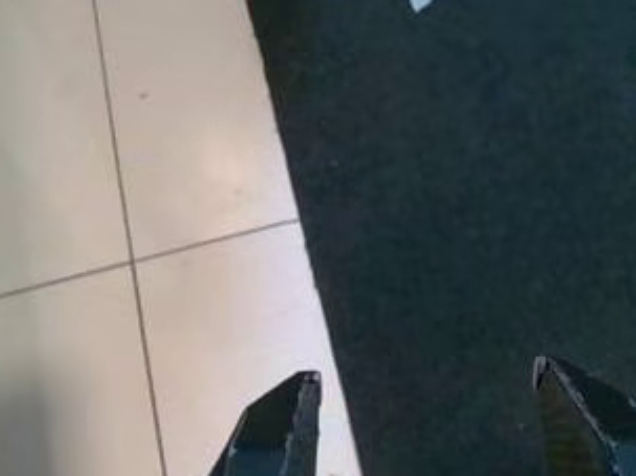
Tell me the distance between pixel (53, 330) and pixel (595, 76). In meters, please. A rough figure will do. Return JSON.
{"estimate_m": 0.60}
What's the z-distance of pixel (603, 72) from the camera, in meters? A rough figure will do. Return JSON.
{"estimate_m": 0.89}
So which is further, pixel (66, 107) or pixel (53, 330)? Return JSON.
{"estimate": "pixel (66, 107)"}
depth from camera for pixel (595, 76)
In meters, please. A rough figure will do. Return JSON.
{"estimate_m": 0.89}
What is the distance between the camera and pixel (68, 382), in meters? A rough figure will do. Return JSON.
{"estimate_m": 0.79}
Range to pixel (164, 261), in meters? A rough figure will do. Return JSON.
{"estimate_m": 0.84}
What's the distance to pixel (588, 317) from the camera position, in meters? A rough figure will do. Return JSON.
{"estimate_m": 0.76}
